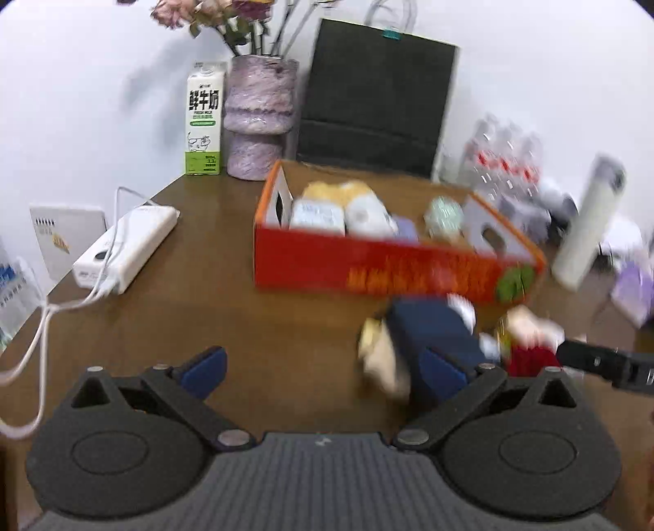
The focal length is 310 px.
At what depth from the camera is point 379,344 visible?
0.228 meters

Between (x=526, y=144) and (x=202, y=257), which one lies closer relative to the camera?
(x=202, y=257)

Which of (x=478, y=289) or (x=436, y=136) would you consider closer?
(x=478, y=289)

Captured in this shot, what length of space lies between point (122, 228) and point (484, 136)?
2.230ft

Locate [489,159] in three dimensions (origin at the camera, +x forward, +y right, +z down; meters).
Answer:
(0.553, 0.347, -0.244)

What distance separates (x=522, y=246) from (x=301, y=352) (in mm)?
307

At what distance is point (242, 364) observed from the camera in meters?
0.217

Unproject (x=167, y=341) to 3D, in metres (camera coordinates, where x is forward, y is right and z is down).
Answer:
(0.220, -0.129, 0.054)

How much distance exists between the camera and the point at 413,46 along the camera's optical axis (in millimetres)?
403

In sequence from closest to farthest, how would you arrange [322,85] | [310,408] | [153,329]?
[310,408], [153,329], [322,85]

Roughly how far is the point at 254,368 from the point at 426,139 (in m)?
0.472

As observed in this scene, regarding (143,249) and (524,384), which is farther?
(143,249)

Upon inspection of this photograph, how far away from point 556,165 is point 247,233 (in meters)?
0.743

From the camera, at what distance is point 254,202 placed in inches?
18.19

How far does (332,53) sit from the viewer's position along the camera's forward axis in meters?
0.420

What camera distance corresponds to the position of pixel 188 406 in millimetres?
70

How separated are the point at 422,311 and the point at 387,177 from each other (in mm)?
276

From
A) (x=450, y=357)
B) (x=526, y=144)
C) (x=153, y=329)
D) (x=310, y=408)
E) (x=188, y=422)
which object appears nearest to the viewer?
(x=188, y=422)

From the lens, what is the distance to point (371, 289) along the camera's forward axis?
293mm

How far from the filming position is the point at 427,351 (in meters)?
0.131

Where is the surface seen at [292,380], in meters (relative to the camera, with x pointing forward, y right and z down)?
(0.213, -0.025, 0.077)

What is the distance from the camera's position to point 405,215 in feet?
1.598

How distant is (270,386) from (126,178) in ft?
2.398
